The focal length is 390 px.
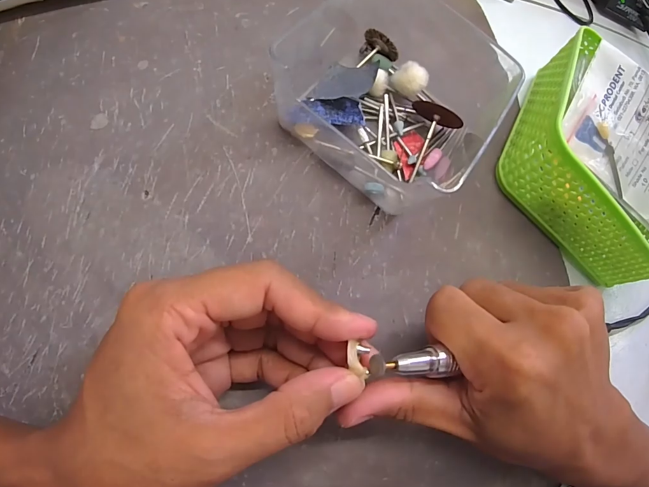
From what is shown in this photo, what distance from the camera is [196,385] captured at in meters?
0.121

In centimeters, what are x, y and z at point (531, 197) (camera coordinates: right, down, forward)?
(12.2, -2.5, 20.6)

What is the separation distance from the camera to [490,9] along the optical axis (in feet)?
0.890

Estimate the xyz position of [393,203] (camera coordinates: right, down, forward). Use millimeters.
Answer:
(36, -21, 204)

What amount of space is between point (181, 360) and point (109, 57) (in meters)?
0.189

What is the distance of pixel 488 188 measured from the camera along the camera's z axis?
0.722 ft

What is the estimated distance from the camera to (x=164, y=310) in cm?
11.6

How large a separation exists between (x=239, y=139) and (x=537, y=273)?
0.192 meters

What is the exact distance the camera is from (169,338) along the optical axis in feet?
0.376

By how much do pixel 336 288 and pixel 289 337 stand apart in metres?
0.044

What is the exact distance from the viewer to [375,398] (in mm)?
141

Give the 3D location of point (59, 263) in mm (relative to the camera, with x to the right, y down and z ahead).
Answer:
(-134, 13, 167)

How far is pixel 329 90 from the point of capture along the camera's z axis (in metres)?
0.201

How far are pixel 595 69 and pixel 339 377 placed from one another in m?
0.232

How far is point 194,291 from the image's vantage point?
0.121 meters

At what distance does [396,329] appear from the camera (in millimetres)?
193

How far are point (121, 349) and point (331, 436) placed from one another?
0.114 m
